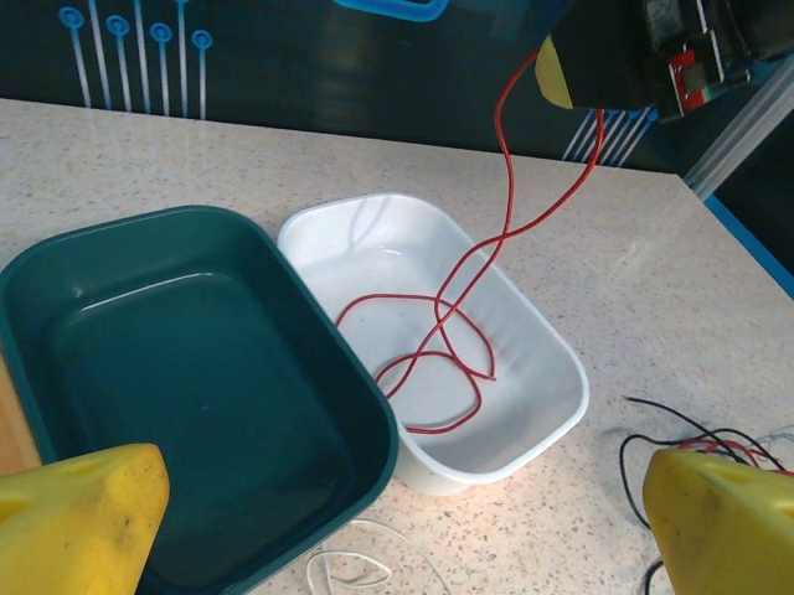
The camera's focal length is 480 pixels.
Question: How far should I advance the hand so its fingertips are level with the white bin at x=372, y=233? (in inches) Digits only.
Answer: 14.0

Question: Along the gripper's pointing direction, how far is the fingertip plane from the teal bin at x=187, y=372? (in inches) Digits only.
Answer: 7.9

Question: Give the horizontal offset in the image from the fingertips to the teal bin at x=187, y=372. (in inches)
Answer: 5.9 left

Question: Looking at the image, does the white bin at x=372, y=233 sit to the right of the end effector? Return a boolean.
Answer: False

